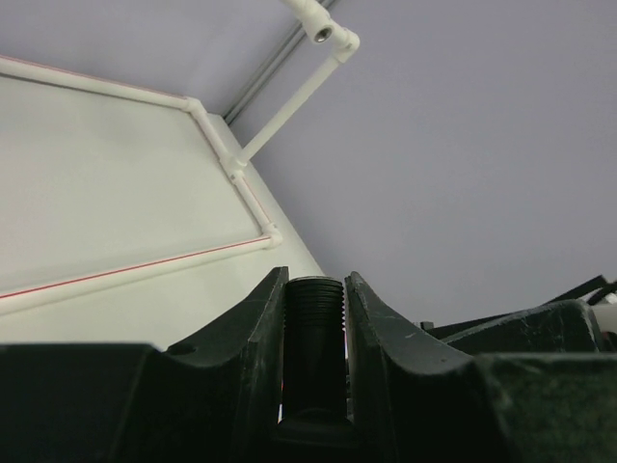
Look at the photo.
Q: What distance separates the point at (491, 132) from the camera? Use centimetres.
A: 72.8 centimetres.
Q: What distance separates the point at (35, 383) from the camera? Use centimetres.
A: 3.2 centimetres.
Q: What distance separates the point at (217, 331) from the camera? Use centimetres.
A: 8.7 centimetres.
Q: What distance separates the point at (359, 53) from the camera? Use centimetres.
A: 84.0 centimetres.
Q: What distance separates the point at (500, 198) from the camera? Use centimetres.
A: 73.4 centimetres.
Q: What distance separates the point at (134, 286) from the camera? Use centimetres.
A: 52.6 centimetres.
